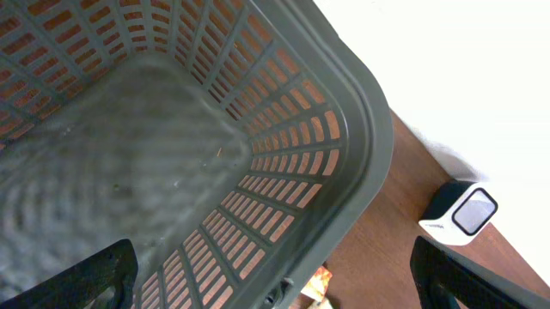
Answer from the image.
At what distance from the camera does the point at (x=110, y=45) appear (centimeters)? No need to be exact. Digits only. 33
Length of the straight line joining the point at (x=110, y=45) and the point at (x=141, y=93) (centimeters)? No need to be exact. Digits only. 8
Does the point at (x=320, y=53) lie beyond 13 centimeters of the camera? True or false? true
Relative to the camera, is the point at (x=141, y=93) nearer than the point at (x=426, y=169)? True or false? true
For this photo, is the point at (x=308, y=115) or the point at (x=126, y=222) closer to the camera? point at (x=308, y=115)
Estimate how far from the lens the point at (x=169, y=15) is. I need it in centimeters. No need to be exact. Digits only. 31
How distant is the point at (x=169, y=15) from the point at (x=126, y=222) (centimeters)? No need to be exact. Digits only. 27
